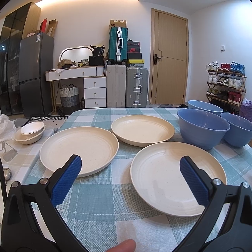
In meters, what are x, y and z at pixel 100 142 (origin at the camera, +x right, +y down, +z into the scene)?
(-0.087, 0.056, 0.389)

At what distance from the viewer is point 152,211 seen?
0.180m

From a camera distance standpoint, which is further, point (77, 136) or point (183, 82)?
point (183, 82)

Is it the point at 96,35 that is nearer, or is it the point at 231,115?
the point at 231,115

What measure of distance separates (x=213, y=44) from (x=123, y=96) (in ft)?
8.676

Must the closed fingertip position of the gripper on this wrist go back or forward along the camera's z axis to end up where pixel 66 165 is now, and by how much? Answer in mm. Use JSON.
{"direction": "back", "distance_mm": 43}

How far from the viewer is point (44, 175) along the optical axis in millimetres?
241

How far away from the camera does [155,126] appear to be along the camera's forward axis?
0.516 meters

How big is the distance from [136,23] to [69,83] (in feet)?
7.628

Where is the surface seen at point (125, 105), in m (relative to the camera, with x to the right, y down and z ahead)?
(-0.020, -0.432, 2.486)

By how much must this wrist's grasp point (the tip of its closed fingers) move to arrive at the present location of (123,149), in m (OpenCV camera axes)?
(-0.014, 0.046, 0.244)

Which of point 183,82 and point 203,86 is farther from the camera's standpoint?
point 183,82

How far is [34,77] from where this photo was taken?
177.0 cm

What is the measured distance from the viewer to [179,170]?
0.266 meters

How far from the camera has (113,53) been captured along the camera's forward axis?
80.64 inches

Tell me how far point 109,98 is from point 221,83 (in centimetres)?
226.6

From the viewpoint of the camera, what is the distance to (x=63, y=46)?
2.117 meters

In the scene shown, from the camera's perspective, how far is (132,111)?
2.416 feet

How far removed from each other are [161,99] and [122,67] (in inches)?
64.81

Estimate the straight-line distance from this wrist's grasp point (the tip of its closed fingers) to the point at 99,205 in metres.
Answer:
0.154

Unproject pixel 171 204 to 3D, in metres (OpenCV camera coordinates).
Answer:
(0.085, 0.152, 0.178)

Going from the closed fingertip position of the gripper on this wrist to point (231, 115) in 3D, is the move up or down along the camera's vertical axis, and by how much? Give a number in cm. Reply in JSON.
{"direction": "up", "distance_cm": 7.3}

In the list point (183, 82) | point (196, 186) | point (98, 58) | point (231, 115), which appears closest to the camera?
point (196, 186)

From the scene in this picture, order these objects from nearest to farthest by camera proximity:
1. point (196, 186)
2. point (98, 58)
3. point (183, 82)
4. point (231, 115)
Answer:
point (196, 186)
point (231, 115)
point (98, 58)
point (183, 82)

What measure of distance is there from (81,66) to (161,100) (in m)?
2.327

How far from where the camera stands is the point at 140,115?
0.567m

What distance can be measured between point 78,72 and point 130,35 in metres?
1.681
